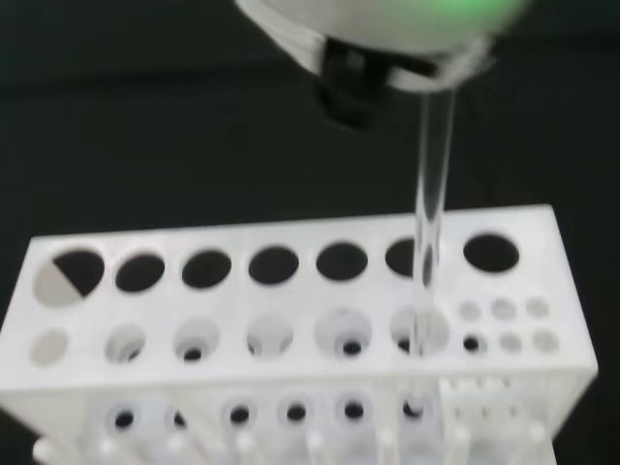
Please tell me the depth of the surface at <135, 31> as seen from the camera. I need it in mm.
500
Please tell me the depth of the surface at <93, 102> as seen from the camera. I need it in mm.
452
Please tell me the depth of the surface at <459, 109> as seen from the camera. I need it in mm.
409
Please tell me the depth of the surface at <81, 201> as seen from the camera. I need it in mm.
395
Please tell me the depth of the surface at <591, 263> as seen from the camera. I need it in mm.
329
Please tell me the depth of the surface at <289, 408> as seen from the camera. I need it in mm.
295
